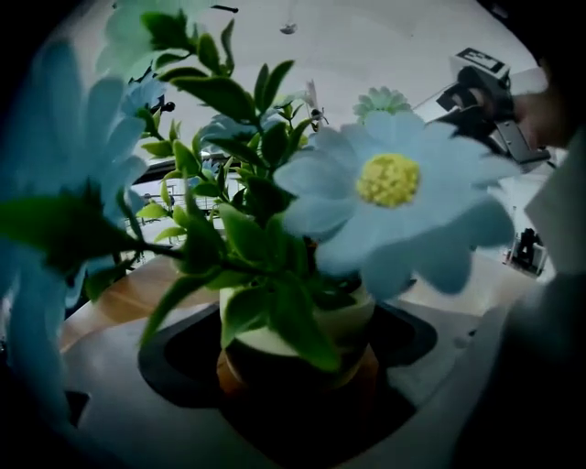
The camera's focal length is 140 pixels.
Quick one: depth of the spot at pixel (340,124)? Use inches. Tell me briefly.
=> In camera coordinates, the spot at pixel (340,124) has a depth of 125.3 inches.
